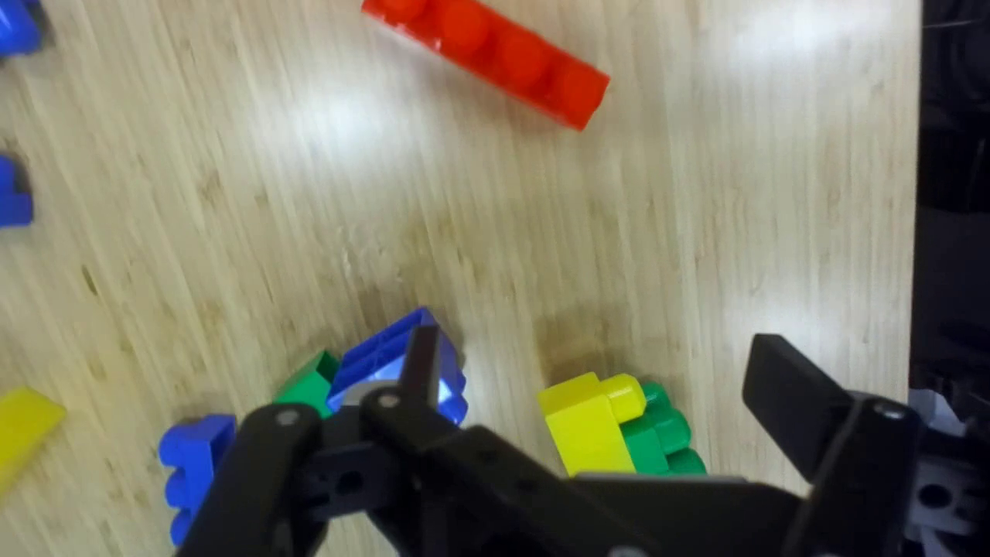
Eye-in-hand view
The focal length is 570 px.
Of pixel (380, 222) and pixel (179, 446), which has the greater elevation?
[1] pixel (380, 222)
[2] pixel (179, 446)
2
